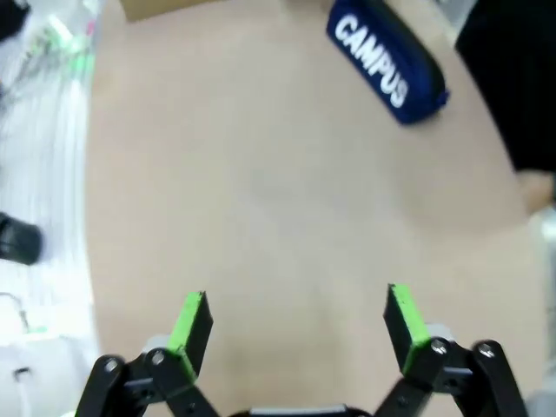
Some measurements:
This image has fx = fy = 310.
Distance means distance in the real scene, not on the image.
pixel <421, 181> → pixel <319, 166> length: 132 mm.
pixel <421, 181> range from camera: 368 mm.
estimated depth of pixel <420, 174>: 370 mm.
pixel <319, 166> distance to camera: 367 mm.
depth reading for pixel <465, 341>: 319 mm.
relative depth pixel <54, 253> wrt pixel <142, 375>: 367 mm.
pixel <293, 362> distance from lens: 310 mm.
